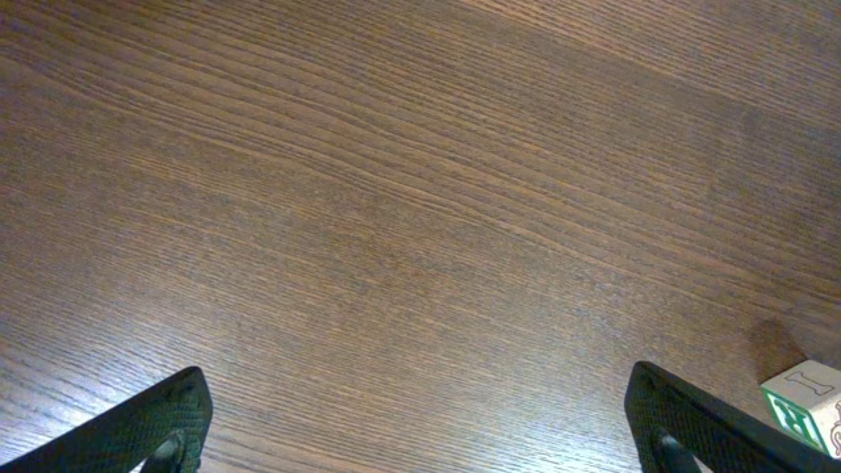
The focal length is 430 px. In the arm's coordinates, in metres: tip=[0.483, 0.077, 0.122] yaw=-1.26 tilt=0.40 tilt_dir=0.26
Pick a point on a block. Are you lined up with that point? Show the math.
Block: at (802, 392)
Spot straight below the gripper: (414, 289)
Offset right in the picture ≈ 0.195 m
Offset up in the picture ≈ -0.049 m
Picture right, in the arm's axes = (cos(yaw), sin(yaw)) = (cos(-1.26), sin(-1.26)) = (0.306, -0.952)
Picture up, in the arm's axes = (-sin(yaw), cos(yaw)) = (0.952, 0.306)
Move = offset right · picture right + offset up · picture up = 0.195 · (0.306, -0.952) + (-0.049) · (0.952, 0.306) = (0.013, -0.201) m
Goal = tip + move = (0.483, 0.077) + (0.013, -0.201) = (0.496, -0.124) m
Distance to move = √(0.013² + (-0.201)²) = 0.201 m
Lined up (within 0.02 m)? 0.201 ≥ 0.02, so no
